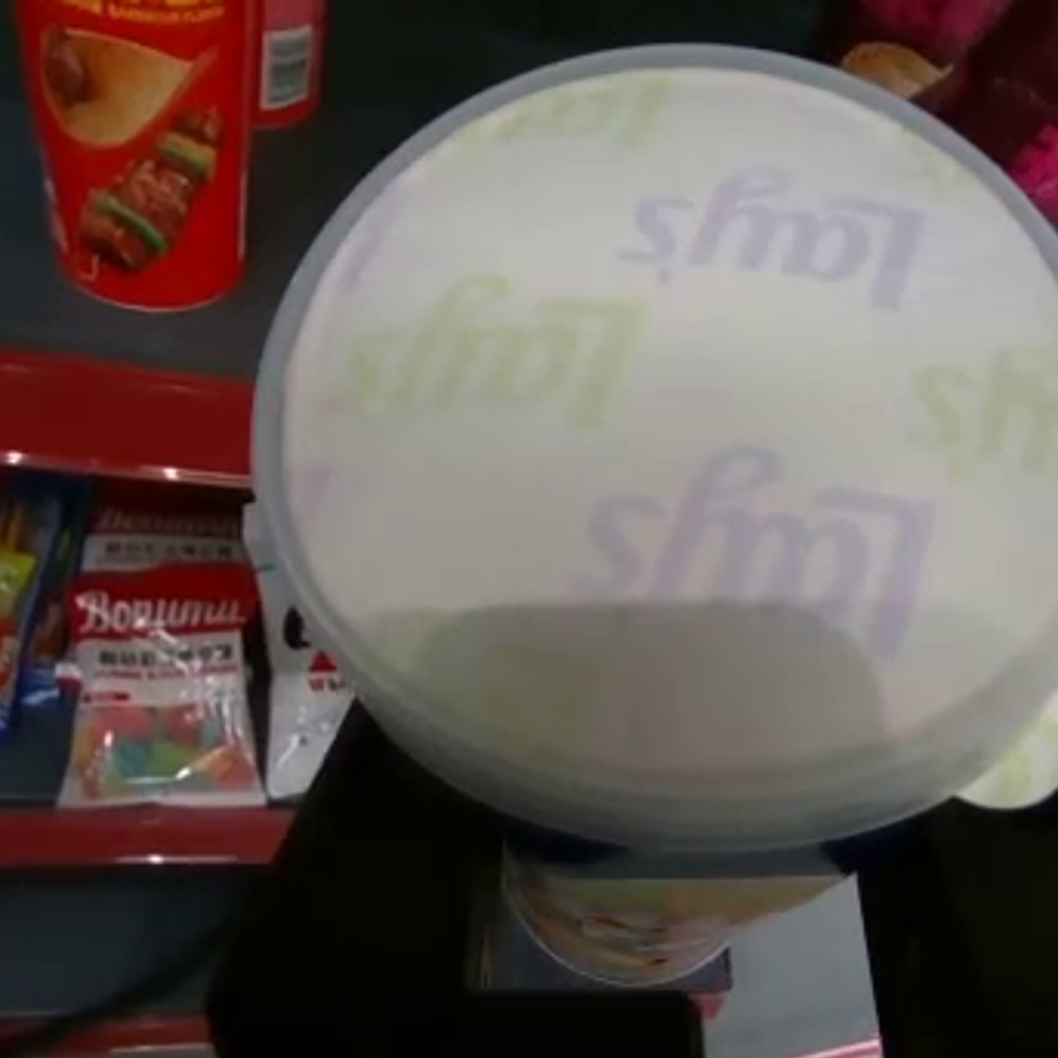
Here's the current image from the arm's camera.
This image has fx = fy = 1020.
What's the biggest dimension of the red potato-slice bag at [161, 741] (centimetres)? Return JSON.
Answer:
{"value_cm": 16.5}
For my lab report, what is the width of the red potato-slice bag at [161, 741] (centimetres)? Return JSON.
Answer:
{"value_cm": 10.7}
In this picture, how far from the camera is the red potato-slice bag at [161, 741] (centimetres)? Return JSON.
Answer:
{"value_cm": 69.0}
